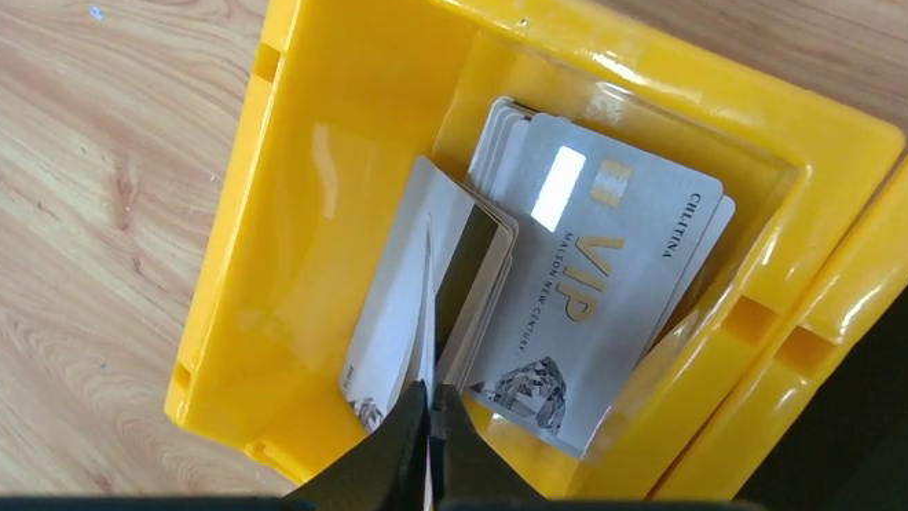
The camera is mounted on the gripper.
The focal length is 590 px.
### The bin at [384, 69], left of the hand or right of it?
left

